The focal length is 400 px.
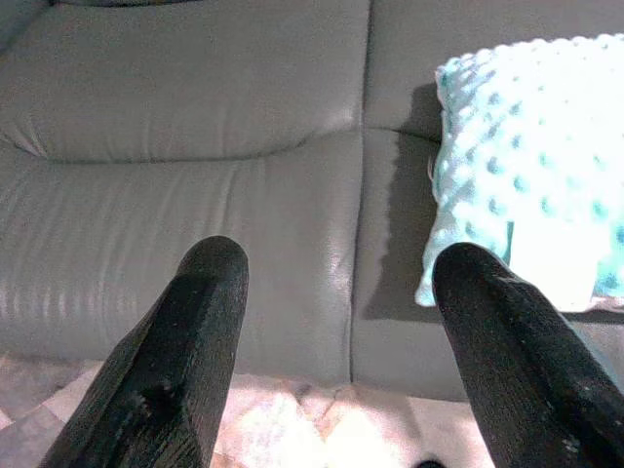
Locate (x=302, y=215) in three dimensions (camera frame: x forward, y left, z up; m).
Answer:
(0.378, 0.014, 0.018)

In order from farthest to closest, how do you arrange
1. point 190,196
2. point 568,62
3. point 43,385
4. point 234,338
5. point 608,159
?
point 43,385 > point 190,196 > point 568,62 > point 608,159 > point 234,338

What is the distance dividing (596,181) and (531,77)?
10.0 centimetres

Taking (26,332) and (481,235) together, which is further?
(26,332)

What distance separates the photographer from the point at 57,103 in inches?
19.54

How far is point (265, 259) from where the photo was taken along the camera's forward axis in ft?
1.200

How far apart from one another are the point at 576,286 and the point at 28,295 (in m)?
0.489

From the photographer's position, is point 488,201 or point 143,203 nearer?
point 488,201

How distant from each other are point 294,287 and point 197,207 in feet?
0.452

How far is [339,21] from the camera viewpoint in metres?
0.505

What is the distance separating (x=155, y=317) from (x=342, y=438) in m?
0.729

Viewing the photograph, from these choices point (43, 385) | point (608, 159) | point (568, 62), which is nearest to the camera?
point (608, 159)

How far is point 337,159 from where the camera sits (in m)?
0.408

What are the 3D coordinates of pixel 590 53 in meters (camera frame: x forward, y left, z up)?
(0.301, -0.210, 0.141)

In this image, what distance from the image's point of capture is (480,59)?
34.0 cm

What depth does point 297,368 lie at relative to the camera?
14.38 inches

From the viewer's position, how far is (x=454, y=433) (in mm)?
672

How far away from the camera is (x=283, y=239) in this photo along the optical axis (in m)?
0.371

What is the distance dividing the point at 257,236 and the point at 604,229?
0.888 feet

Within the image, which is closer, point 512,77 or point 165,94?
point 512,77

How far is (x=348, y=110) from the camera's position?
439 mm

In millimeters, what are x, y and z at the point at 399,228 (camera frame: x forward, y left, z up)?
(357, -74, 6)

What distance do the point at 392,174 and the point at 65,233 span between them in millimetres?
345
